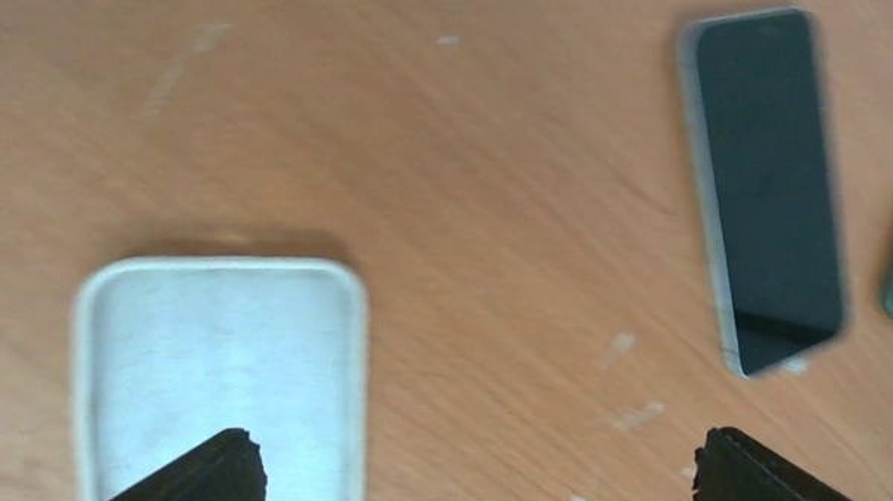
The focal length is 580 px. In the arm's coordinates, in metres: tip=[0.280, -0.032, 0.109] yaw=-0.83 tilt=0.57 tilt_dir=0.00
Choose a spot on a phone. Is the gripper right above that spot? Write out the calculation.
Phone: pixel (752, 92)
Where the gripper would land: (356, 355)
Error right in the image ≈ 0.160 m
Error up in the image ≈ 0.096 m
Image right, in the arm's axes = (cos(yaw), sin(yaw)) = (cos(-0.83), sin(-0.83)) = (0.675, -0.738)
Image up, in the arm's axes = (-sin(yaw), cos(yaw)) = (0.738, 0.675)
Move = error right × image right + error up × image up = 0.160 × (0.675, -0.738) + 0.096 × (0.738, 0.675) = (0.179, -0.053) m
New position = tip + move = (0.280, -0.032) + (0.179, -0.053) = (0.459, -0.085) m
Distance to move = √(0.179² + (-0.053)²) = 0.187 m
Lined up (within 0.02 m)? 0.187 ≥ 0.02, so no
